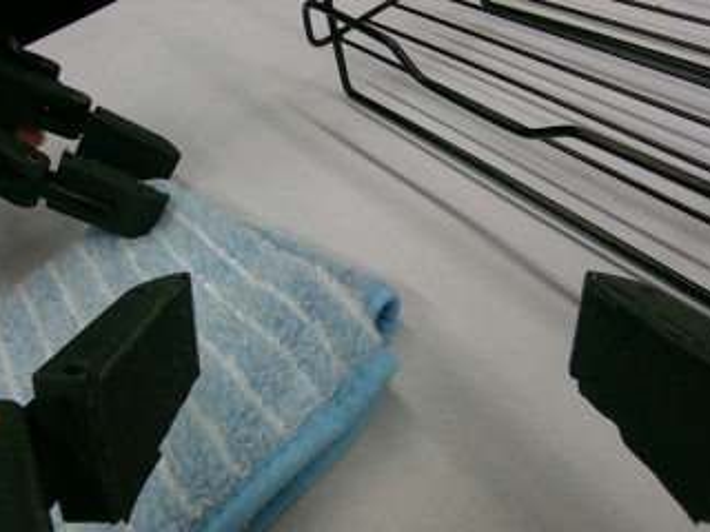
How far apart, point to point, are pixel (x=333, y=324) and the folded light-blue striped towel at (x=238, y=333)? That's roughly 3.2 cm.
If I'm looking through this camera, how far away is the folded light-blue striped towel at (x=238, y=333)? The depth is 15.6 cm.
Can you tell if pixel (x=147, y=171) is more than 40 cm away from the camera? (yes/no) No
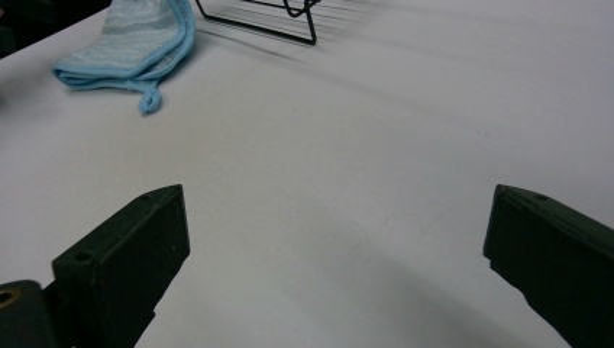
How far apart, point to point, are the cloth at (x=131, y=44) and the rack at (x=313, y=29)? That's roughly 21.2 cm.
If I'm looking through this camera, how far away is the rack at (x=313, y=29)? The depth is 28.8 cm.
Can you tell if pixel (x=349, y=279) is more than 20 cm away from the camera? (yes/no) No
